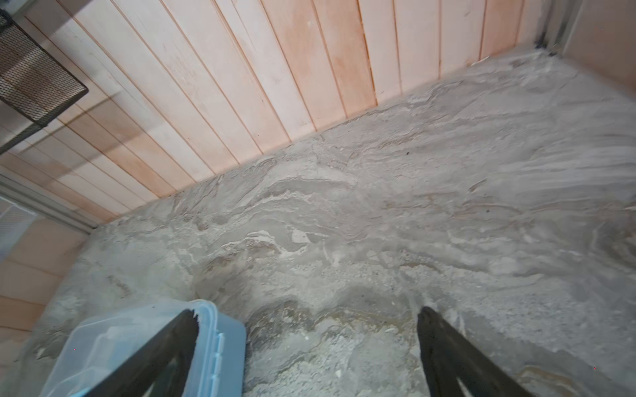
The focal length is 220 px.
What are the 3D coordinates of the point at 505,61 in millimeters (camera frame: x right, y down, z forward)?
(330, -204, 360)

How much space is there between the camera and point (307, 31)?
376 millimetres

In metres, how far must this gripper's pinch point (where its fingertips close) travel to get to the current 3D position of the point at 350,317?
0.180

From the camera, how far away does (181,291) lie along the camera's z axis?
379 millimetres

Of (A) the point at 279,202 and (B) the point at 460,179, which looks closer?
(B) the point at 460,179

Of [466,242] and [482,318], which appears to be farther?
[466,242]

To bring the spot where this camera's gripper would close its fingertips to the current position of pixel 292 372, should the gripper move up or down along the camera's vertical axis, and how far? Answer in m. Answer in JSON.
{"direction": "down", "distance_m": 0.130}

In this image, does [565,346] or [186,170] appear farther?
[186,170]

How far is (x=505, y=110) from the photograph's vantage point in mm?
310

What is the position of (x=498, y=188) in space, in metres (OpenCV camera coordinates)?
(0.228, -0.008, 0.257)

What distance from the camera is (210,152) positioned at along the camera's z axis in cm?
54.2

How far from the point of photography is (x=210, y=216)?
0.460 metres

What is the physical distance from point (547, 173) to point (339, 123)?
312mm

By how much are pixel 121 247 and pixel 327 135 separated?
55.3 cm

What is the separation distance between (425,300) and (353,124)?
0.310 meters

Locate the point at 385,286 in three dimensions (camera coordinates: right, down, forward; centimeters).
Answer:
(9.3, 9.7, 25.0)

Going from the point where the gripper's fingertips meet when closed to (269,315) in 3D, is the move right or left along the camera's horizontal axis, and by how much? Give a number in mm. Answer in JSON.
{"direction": "left", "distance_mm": 42}

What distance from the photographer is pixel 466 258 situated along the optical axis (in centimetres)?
23.2

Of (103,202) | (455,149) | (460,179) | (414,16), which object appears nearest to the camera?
(460,179)

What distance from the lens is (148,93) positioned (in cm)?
44.5

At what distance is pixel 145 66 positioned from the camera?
16.12 inches

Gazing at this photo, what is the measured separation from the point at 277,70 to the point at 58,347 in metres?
0.663

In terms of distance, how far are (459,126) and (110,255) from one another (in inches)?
30.56

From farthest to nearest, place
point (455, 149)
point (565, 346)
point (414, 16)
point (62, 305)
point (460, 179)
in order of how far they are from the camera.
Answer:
point (62, 305)
point (414, 16)
point (455, 149)
point (460, 179)
point (565, 346)

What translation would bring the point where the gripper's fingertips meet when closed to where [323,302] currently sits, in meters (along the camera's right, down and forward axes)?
(0.026, 0.071, 0.175)

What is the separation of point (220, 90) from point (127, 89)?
18.2 centimetres

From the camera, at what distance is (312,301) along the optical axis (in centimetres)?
27.5
